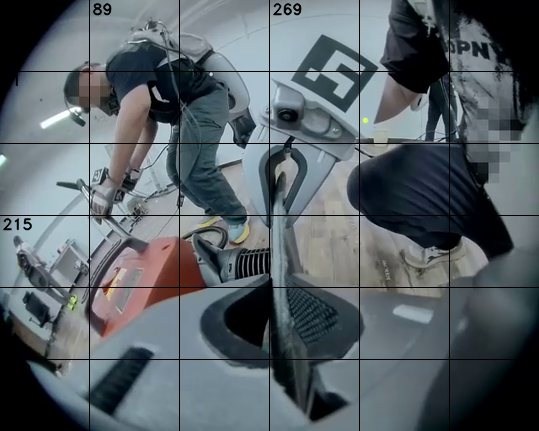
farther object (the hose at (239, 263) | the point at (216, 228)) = point at (216, 228)
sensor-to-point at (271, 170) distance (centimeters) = 15
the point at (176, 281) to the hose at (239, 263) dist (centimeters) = 7
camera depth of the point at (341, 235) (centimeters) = 59
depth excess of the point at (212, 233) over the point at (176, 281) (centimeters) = 75
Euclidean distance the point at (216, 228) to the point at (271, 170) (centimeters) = 84
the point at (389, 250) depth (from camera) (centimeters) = 44
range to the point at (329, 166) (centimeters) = 12
